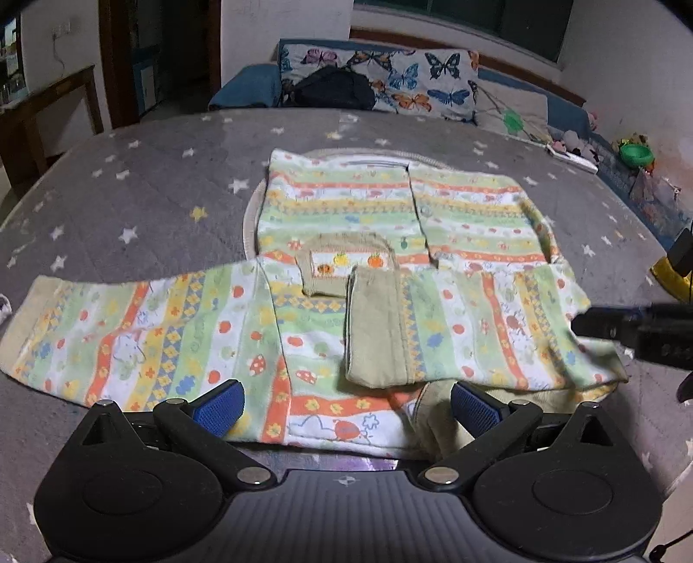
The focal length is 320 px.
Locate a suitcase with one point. Not in this picture
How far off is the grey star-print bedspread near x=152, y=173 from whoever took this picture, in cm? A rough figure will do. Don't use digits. Thirty-three centimetres
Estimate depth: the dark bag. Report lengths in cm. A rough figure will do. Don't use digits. One hundred twenty-six centimetres
